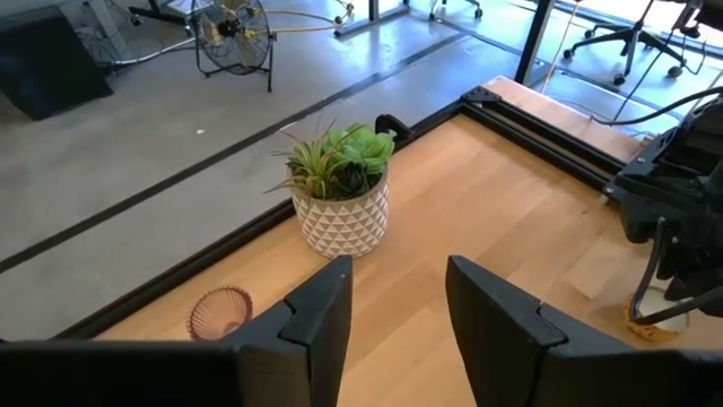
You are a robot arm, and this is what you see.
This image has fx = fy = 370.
Laterally, the green plant at (337, 163) lies away from the gripper tips by four centimetres to the left.
